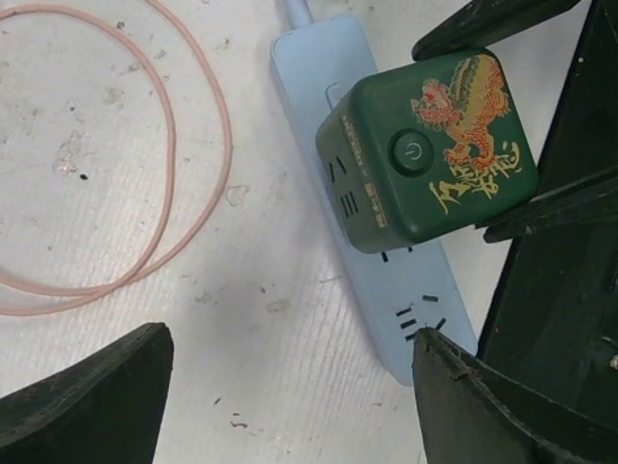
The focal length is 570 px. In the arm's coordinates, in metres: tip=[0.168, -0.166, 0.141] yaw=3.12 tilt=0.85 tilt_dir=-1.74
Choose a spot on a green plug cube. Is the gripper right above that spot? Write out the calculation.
Green plug cube: pixel (422, 146)
Where the gripper would land: (256, 292)
Error right in the picture ≈ 0.045 m
Error up in the picture ≈ 0.055 m
Picture right, in the arm's axes = (cos(yaw), sin(yaw)) = (cos(3.12), sin(3.12)) = (-1.000, 0.022)
Picture up, in the arm's axes = (-sin(yaw), cos(yaw)) = (-0.022, -1.000)
Move = error right * picture right + error up * picture up = 0.045 * (-1.000, 0.022) + 0.055 * (-0.022, -1.000) = (-0.046, -0.054) m
New position = tip + move = (0.168, -0.166) + (-0.046, -0.054) = (0.122, -0.220) m
Distance to move = sqrt((-0.046)^2 + (-0.054)^2) = 0.071 m
Lined up (within 0.02 m)? 0.071 >= 0.02, so no
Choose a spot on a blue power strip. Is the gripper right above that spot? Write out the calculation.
Blue power strip: pixel (403, 281)
Where the gripper would land: (256, 292)
Error right in the picture ≈ 0.067 m
Error up in the picture ≈ 0.007 m
Picture right, in the arm's axes = (cos(yaw), sin(yaw)) = (cos(3.12), sin(3.12)) = (-1.000, 0.022)
Picture up, in the arm's axes = (-sin(yaw), cos(yaw)) = (-0.022, -1.000)
Move = error right * picture right + error up * picture up = 0.067 * (-1.000, 0.022) + 0.007 * (-0.022, -1.000) = (-0.067, -0.006) m
New position = tip + move = (0.168, -0.166) + (-0.067, -0.006) = (0.101, -0.172) m
Distance to move = sqrt((-0.067)^2 + (-0.006)^2) = 0.067 m
Lined up (within 0.02 m)? 0.067 >= 0.02, so no
